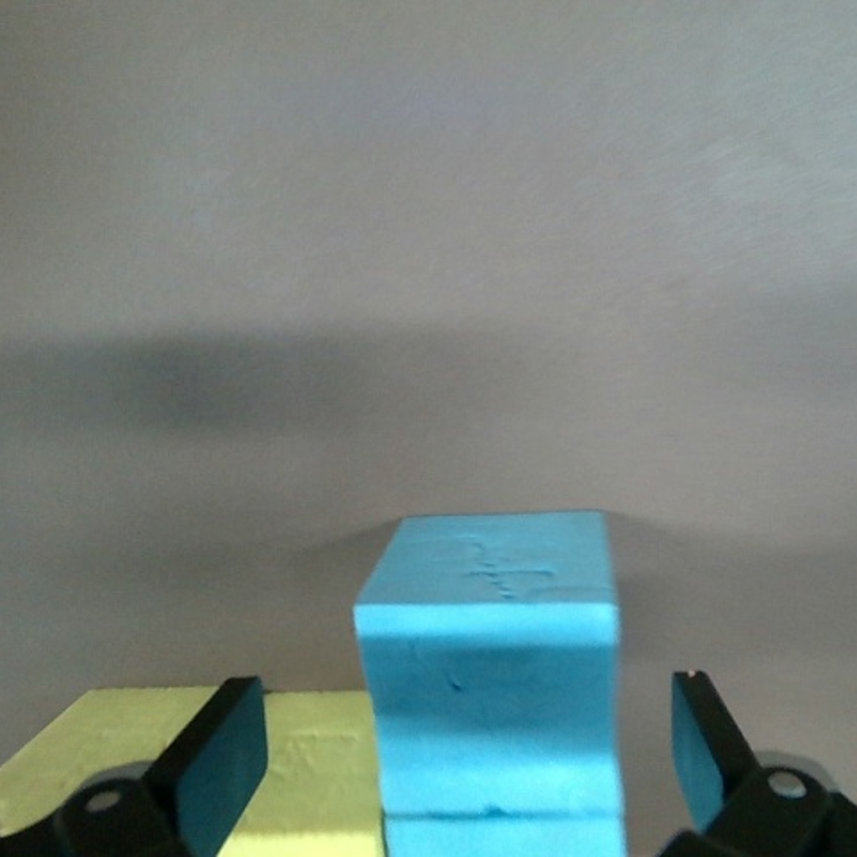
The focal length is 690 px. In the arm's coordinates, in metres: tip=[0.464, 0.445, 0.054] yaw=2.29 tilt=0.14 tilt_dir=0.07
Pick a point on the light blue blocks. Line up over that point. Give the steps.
Light blue blocks: pixel (490, 688)
Spot straight below the gripper: (471, 679)
Error right in the picture ~ 0.004 m
Error up in the picture ~ -0.003 m
Picture right, in the arm's axes = (cos(yaw), sin(yaw)) = (cos(2.29), sin(2.29)) = (-0.659, 0.752)
Picture up, in the arm's axes = (-sin(yaw), cos(yaw)) = (-0.752, -0.659)
Move = error right * picture right + error up * picture up = 0.004 * (-0.659, 0.752) + (-0.003) * (-0.752, -0.659) = (0.000, 0.005) m
New position = tip + move = (0.464, 0.445) + (0.000, 0.005) = (0.464, 0.450) m
Length of the move = sqrt(0.000**2 + 0.005**2) = 0.005 m
Lined up before moving (within 0.02 m)? 0.005 < 0.02, so yes
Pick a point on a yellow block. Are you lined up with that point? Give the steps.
Yellow block: pixel (297, 777)
Spot straight below the gripper: (471, 679)
Error right in the picture ~ -0.054 m
Error up in the picture ~ -0.045 m
Picture right, in the arm's axes = (cos(yaw), sin(yaw)) = (cos(2.29), sin(2.29)) = (-0.659, 0.752)
Picture up, in the arm's axes = (-sin(yaw), cos(yaw)) = (-0.752, -0.659)
Move = error right * picture right + error up * picture up = -0.054 * (-0.659, 0.752) + (-0.045) * (-0.752, -0.659) = (0.069, -0.011) m
New position = tip + move = (0.464, 0.445) + (0.069, -0.011) = (0.533, 0.434) m
Length of the move = sqrt(0.069**2 + (-0.011)**2) = 0.070 m
Lined up (within 0.02 m)? 0.070 >= 0.02, so no
